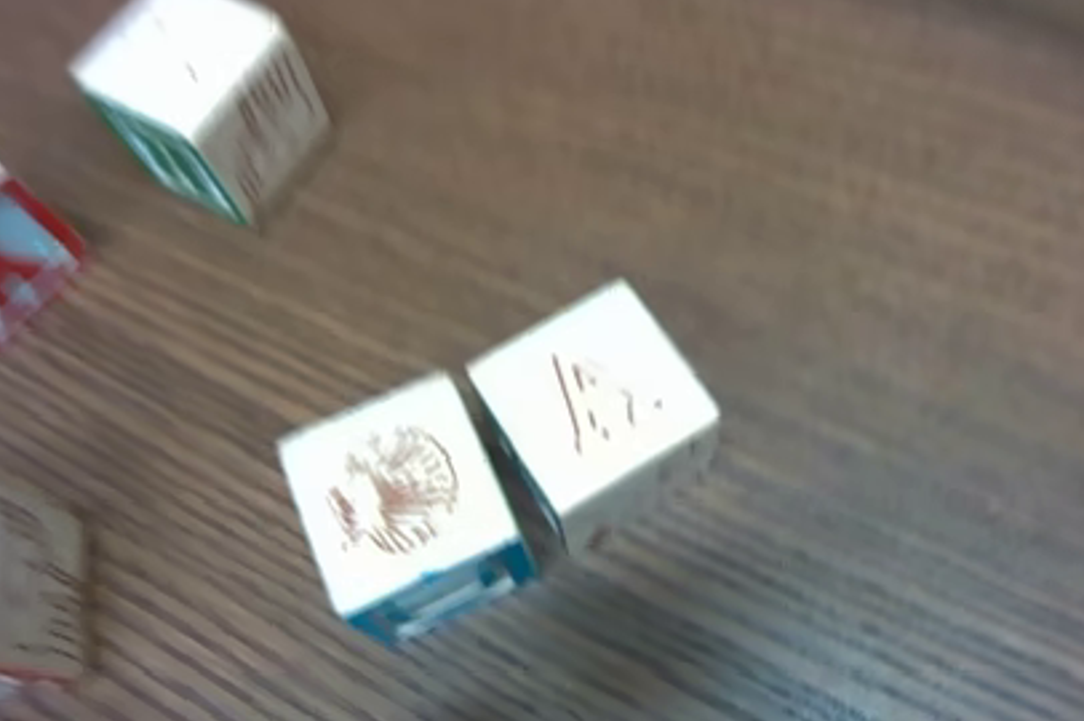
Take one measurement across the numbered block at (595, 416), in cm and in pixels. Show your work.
True span: about 3.1 cm
Edges: (519, 463), (685, 361)
Span in the image = sqrt((685 - 519)^2 + (463 - 361)^2) = 195 px
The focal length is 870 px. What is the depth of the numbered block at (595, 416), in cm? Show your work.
Depth = focal length * true span / span in the image = 870 * 3.1 / 195 = 13.8 cm
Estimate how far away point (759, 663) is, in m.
0.153
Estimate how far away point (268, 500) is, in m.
0.166
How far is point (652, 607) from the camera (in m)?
0.157
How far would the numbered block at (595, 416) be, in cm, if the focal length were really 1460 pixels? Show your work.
Depth = focal length * true span / span in the image = 1460 * 3.1 / 195 = 23.2 cm
